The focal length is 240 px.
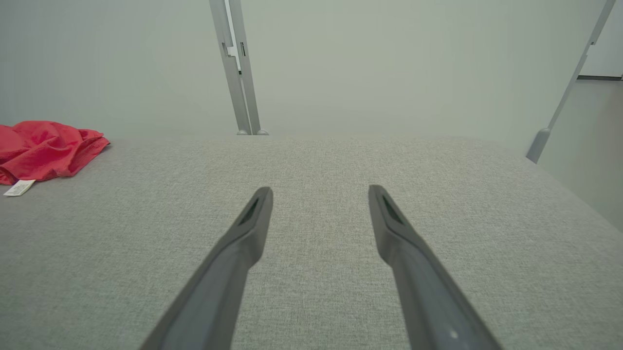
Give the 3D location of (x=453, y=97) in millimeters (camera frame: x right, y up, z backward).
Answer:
(430, 230, -722)

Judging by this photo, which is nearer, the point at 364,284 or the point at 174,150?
the point at 364,284

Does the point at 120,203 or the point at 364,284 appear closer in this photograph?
the point at 364,284

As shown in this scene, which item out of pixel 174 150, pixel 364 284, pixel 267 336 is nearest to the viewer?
pixel 267 336

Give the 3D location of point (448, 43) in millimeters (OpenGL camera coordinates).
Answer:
(374, 353, -646)

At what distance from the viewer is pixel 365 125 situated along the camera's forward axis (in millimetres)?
785

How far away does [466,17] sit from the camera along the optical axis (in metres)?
0.612

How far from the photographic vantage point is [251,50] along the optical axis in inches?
26.78

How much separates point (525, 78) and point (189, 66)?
986 mm

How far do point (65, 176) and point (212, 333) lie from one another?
45.2 cm

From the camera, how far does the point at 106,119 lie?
2.680 ft

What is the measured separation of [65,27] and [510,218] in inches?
43.92

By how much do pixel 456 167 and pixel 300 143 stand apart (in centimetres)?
24.3

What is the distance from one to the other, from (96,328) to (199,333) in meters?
0.206

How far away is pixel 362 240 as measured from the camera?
0.234 meters

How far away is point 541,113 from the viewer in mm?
727

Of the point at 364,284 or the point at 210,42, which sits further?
the point at 210,42

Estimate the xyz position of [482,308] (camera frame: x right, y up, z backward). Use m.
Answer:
(0.131, -0.104, -0.180)

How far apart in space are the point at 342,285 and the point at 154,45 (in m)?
0.821

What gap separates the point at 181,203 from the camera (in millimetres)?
284

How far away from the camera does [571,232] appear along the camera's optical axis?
24.0cm

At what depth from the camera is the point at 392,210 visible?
0.300ft

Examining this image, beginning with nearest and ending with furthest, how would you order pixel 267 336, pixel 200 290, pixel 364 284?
pixel 200 290 → pixel 267 336 → pixel 364 284
